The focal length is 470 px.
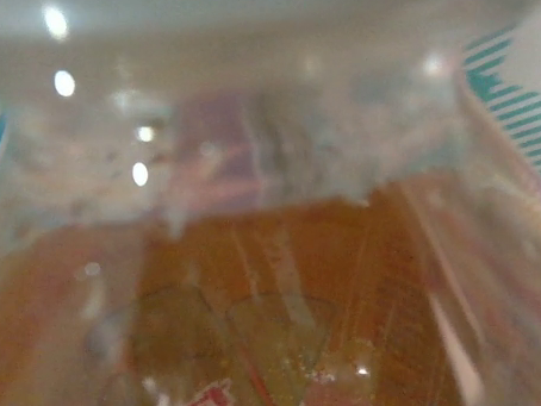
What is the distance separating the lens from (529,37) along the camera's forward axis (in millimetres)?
277

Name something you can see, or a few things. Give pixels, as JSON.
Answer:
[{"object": "clear orange-labelled plastic bottle", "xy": [313, 331]}]

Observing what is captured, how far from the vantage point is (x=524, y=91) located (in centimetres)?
29.9

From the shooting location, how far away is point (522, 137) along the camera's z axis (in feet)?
1.050

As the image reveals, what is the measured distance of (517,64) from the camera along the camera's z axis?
291mm

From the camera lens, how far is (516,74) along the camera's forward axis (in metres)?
0.295

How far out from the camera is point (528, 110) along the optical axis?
30.5cm
